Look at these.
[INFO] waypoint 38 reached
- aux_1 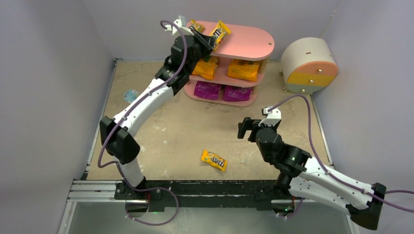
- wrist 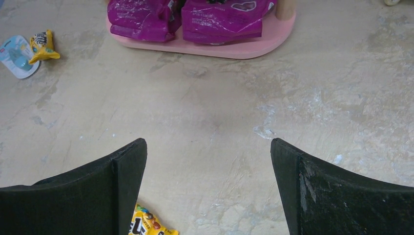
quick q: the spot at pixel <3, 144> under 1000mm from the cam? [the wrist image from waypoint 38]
yes
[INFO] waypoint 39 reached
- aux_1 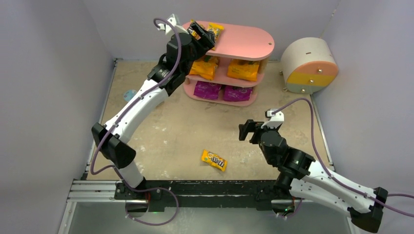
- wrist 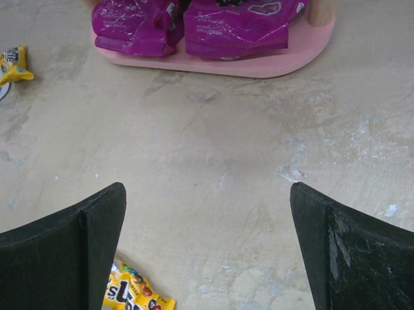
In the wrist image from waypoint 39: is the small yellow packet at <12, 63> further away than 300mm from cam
yes
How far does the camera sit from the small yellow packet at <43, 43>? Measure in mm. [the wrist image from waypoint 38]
roughly 471mm
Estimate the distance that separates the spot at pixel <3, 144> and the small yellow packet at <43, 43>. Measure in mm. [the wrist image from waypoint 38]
roughly 234mm
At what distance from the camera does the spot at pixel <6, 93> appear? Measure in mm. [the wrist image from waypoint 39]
roughly 531mm
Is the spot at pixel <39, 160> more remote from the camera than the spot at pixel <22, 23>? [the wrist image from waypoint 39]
no
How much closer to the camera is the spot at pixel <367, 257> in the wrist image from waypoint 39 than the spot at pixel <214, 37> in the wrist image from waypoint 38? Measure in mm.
260mm
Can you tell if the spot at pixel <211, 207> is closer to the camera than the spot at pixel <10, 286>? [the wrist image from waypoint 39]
no
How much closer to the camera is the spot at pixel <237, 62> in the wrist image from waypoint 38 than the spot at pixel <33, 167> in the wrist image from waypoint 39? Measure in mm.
59mm
